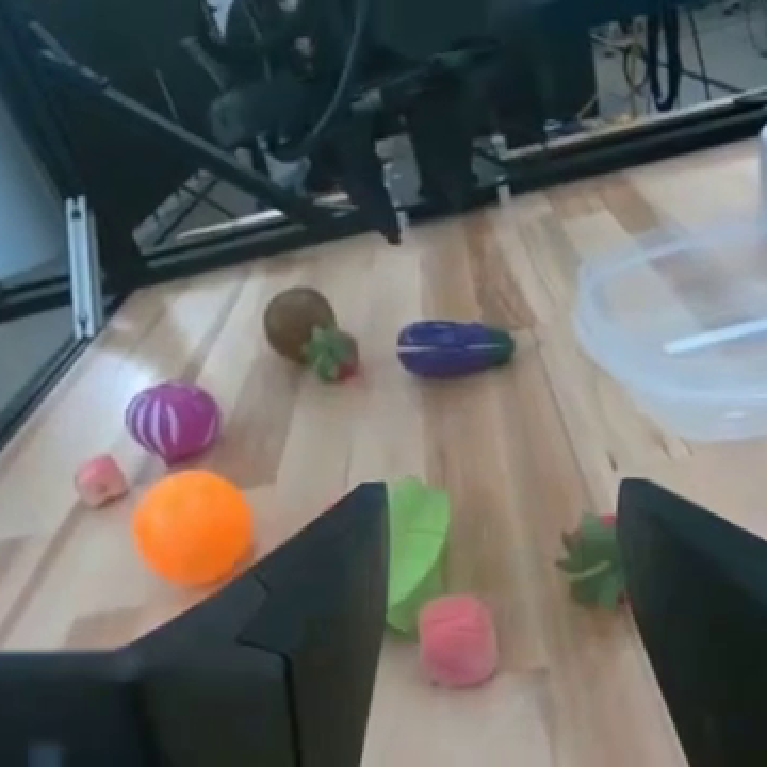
Q1. How far away along the pointing direction is the magenta white-striped ball near (173,408) from the gripper fingertips?
a) 17.4 inches
b) 11.1 inches
A1. b

Q2. Moving forward 20 inches along where it's aimed, does the hand stay short of the kiwi near (297,309)?
a) Yes
b) No
A2. b

Q3. I need to line up with the small red strawberry near (331,350). How far sideways?
a) right by 3.3 inches
b) left by 3.3 inches
A3. b

Q4. In order to align with the magenta white-striped ball near (173,408), should the arm translate left or right?
a) left
b) right
A4. a

Q5. How far apart sideways are the gripper tips and the kiwi near (297,309), and in what direction?
a) left by 4.4 inches
b) right by 4.4 inches
A5. a

